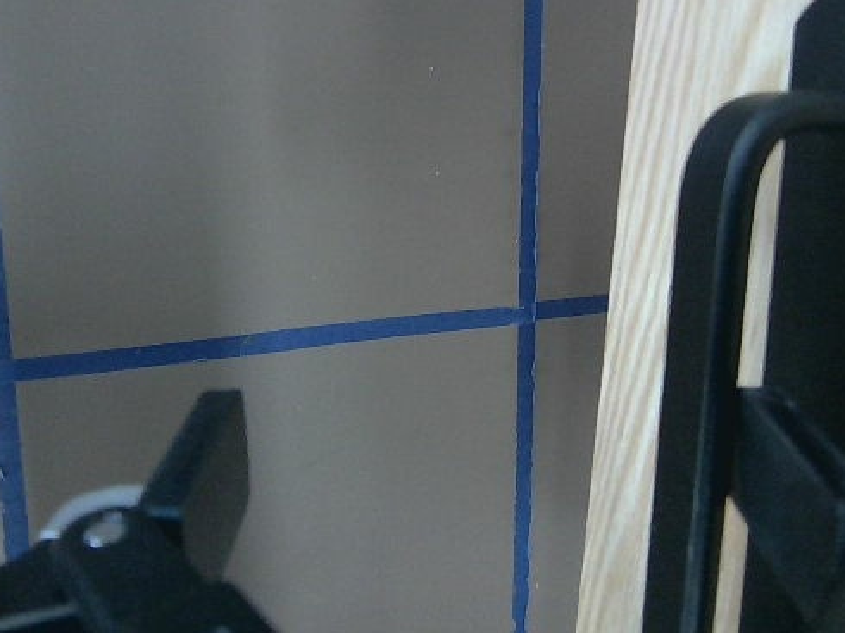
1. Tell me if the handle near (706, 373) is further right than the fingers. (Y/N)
Y
